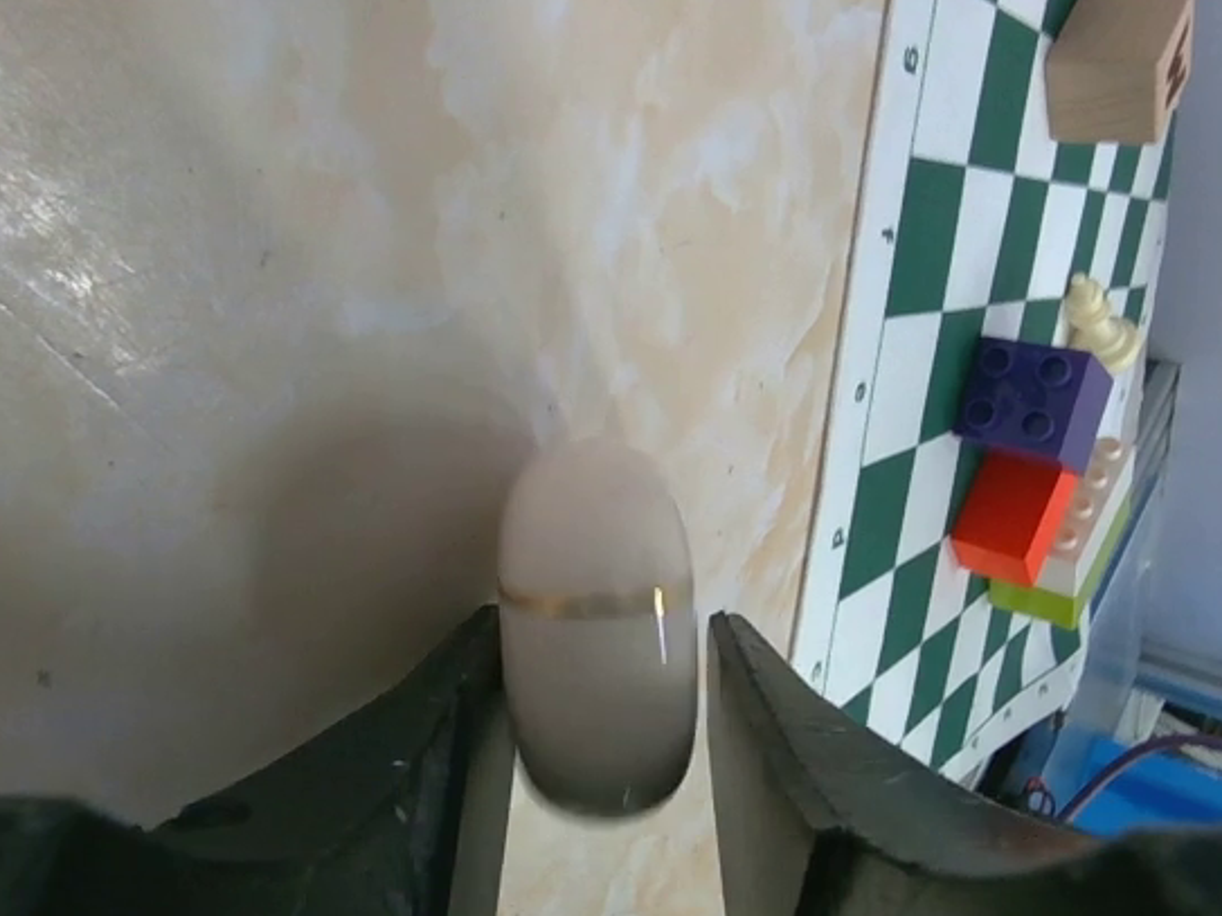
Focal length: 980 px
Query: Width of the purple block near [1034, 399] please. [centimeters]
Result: I'd put it at 4.0 cm.
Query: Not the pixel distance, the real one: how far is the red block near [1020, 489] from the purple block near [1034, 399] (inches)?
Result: That's roughly 1.8 in.
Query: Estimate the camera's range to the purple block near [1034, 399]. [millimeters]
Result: Its depth is about 279 mm.
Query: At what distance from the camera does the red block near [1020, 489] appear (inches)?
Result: About 12.4 in.
